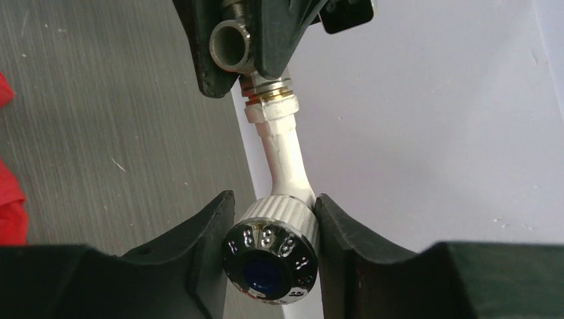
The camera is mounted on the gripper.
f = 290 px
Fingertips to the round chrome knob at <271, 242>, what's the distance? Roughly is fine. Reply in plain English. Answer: Measured from the fingertips, the round chrome knob at <271, 242> is 4cm away.
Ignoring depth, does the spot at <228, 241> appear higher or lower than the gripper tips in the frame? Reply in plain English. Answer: The spot at <228, 241> is lower in the frame.
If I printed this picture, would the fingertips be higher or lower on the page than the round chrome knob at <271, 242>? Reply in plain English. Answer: In the picture, the fingertips appear higher than the round chrome knob at <271, 242>.
